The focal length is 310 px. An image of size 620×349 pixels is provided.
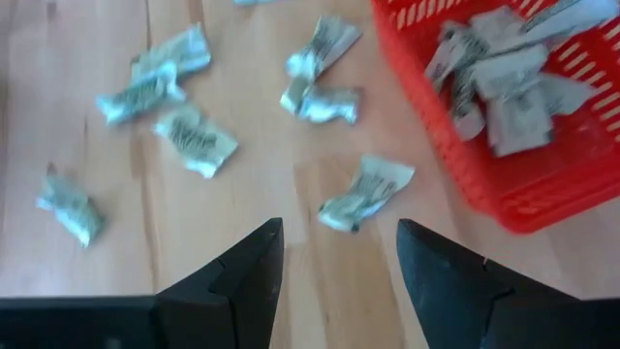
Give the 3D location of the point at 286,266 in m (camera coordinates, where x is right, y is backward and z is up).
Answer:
(-0.016, -0.187, -0.053)

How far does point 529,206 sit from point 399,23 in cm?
13.2

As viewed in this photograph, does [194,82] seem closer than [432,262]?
No

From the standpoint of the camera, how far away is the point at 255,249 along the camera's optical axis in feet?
0.262

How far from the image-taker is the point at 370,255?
18.3 cm

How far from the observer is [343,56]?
0.702 feet

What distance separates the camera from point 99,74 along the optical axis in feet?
0.775

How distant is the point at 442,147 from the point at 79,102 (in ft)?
0.839

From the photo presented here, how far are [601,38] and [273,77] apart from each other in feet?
0.611

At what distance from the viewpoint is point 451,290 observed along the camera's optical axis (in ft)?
0.235

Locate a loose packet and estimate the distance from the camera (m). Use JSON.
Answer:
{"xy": [366, 192], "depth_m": 0.183}

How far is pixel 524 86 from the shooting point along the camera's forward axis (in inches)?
6.65

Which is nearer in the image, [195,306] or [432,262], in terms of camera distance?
[195,306]

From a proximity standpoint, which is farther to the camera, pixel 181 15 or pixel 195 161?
pixel 181 15

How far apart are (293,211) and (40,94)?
8.65 inches

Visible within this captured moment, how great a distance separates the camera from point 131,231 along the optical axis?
0.669ft

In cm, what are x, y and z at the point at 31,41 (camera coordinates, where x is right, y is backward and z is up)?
(-22.8, -25.2, 11.0)

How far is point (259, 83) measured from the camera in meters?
0.217
